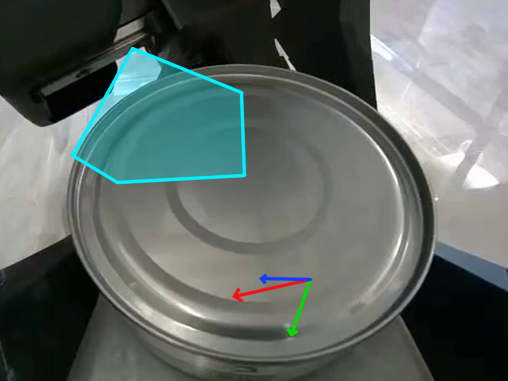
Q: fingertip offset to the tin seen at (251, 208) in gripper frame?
left 2 mm, up 19 mm, back 14 mm
